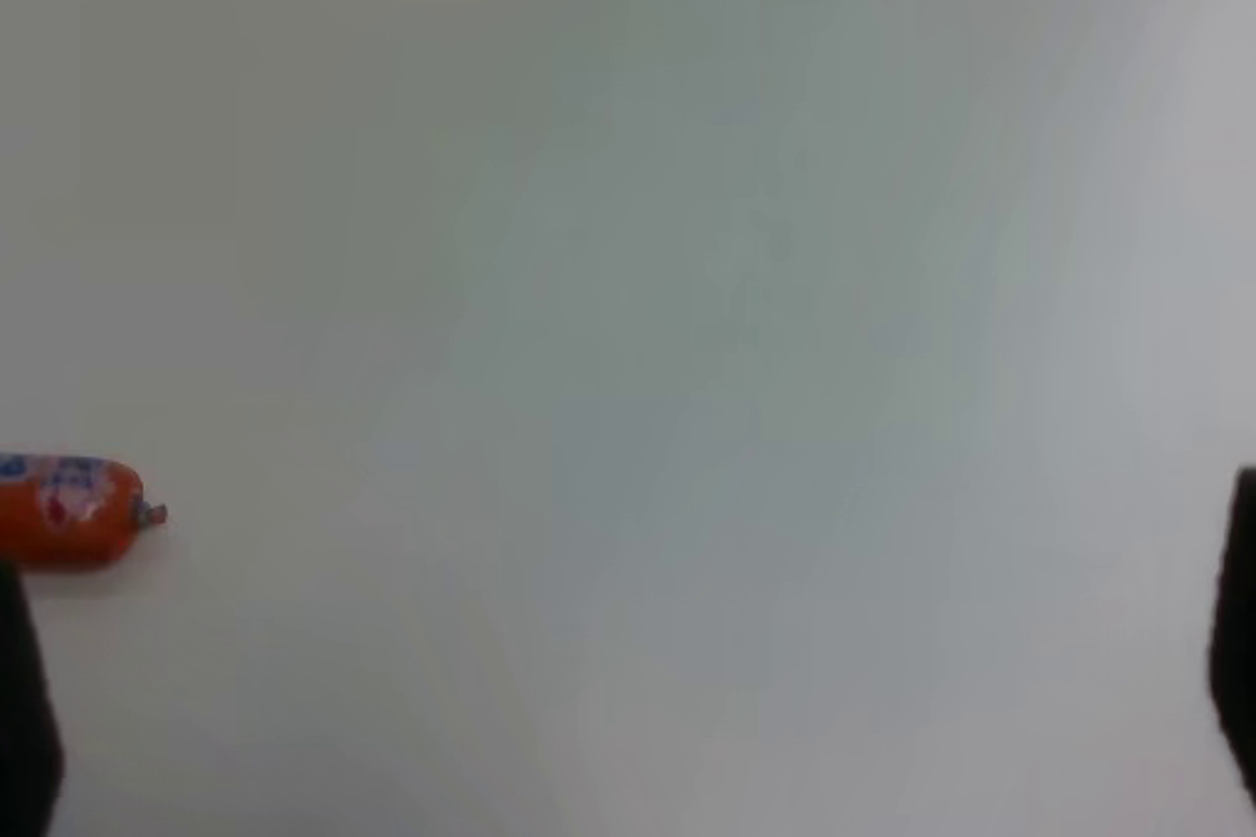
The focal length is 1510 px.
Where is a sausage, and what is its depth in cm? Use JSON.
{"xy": [33, 509], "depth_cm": 37.0}
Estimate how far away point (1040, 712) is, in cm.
36.9
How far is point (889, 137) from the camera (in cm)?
47.0
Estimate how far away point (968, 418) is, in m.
0.414
